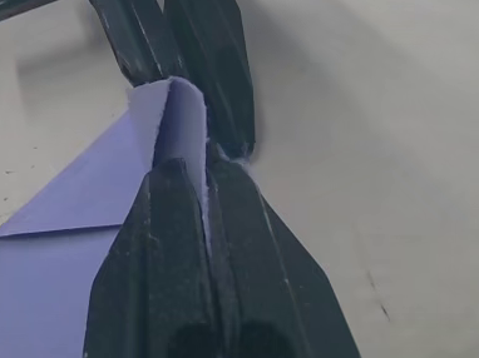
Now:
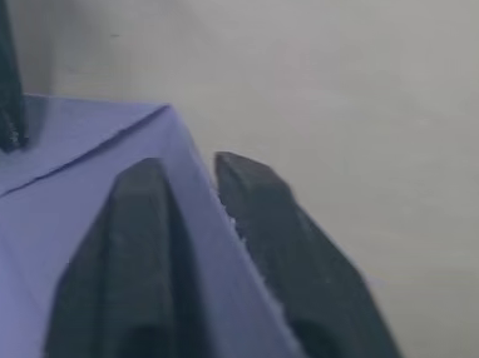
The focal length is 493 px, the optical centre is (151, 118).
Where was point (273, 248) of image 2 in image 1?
on the gripper
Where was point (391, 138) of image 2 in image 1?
out of view
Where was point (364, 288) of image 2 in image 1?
on the gripper
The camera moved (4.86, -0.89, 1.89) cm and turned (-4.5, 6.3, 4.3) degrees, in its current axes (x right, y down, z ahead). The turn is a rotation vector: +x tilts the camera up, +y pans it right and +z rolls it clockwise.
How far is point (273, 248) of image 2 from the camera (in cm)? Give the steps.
Same point in image 1: it moves with the camera, so can't triangulate
Depth by eye ≈ 6.9 cm
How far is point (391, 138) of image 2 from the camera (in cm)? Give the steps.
Same point in image 1: out of view, so can't triangulate
Depth by eye ≈ 11.0 cm
